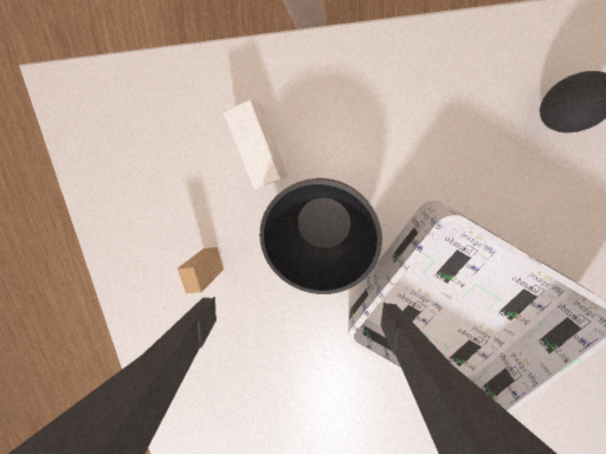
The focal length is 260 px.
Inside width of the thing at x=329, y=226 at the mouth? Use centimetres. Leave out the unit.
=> 9
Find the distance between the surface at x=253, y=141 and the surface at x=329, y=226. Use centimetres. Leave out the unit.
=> 11
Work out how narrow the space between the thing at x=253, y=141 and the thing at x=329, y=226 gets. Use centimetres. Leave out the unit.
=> 1
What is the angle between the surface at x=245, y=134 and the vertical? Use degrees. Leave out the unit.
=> 90
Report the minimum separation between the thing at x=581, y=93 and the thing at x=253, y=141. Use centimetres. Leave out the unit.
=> 20
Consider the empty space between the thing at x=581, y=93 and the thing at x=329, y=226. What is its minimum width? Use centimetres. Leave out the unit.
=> 14
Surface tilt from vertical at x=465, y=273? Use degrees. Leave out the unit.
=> 90
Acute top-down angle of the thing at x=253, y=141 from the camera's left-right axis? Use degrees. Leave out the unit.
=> 70
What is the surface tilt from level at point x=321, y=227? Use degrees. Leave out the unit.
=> 0
